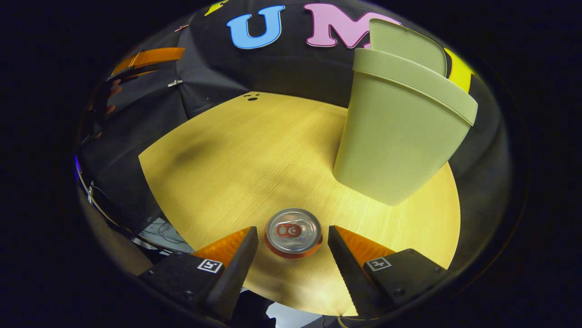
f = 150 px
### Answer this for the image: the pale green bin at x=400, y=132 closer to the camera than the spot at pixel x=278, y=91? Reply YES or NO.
YES.

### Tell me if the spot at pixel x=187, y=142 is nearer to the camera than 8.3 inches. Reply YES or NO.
NO.

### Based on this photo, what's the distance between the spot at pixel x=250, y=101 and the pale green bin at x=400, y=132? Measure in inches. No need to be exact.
27

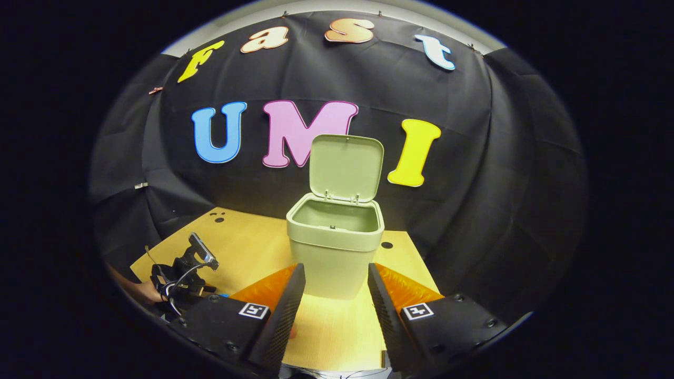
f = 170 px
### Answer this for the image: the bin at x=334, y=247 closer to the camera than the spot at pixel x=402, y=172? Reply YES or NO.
YES.

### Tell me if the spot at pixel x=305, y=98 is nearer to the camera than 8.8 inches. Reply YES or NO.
NO.

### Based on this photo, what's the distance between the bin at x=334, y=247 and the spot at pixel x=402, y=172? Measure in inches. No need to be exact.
18

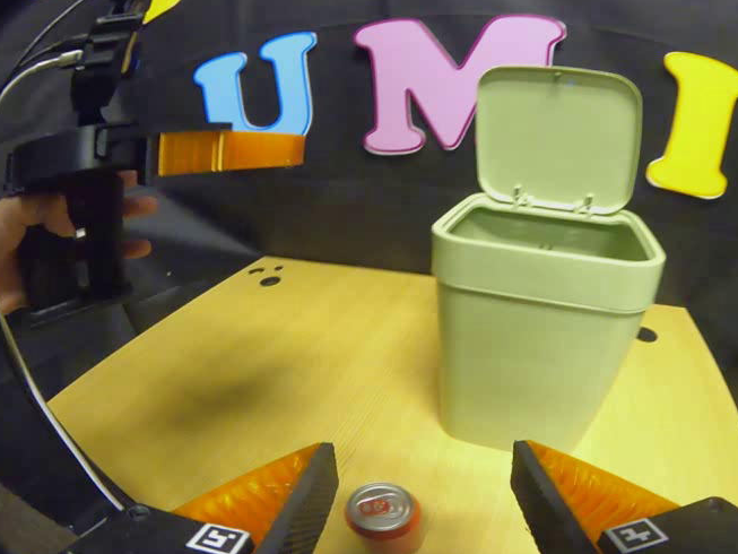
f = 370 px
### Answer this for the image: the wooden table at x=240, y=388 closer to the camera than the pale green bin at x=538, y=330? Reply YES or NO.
NO.

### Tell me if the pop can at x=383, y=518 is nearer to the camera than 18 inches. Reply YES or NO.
YES.

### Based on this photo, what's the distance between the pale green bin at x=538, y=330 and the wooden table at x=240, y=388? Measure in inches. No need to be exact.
17

